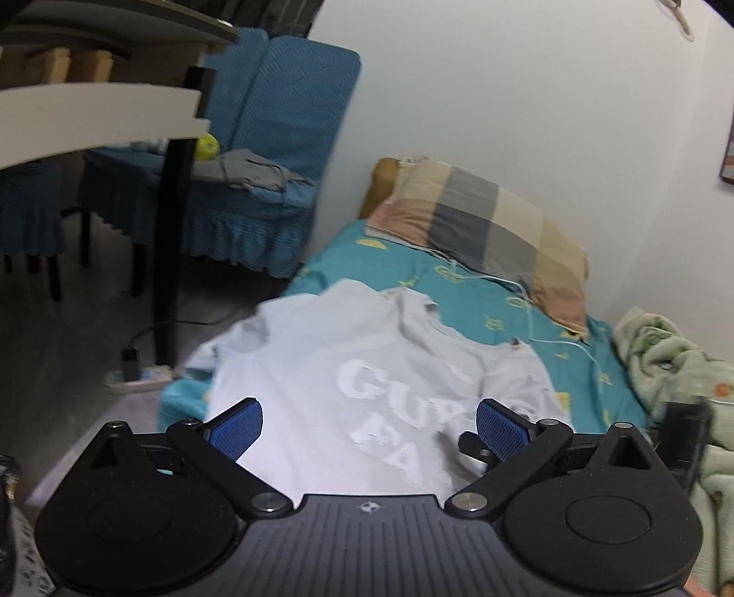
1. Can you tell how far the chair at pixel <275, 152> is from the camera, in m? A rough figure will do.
1.08 m
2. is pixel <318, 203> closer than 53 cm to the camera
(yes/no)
no
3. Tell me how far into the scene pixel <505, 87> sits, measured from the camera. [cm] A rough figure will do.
94 cm
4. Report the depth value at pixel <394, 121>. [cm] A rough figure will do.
106 cm
